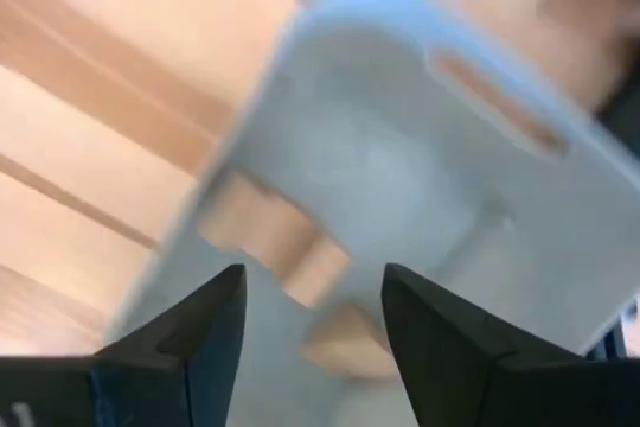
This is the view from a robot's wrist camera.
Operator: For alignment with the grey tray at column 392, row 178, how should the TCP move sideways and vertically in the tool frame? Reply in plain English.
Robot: Move 4.7 centimetres right and 0.6 centimetres up.
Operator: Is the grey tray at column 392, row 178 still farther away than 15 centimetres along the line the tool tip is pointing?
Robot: No.
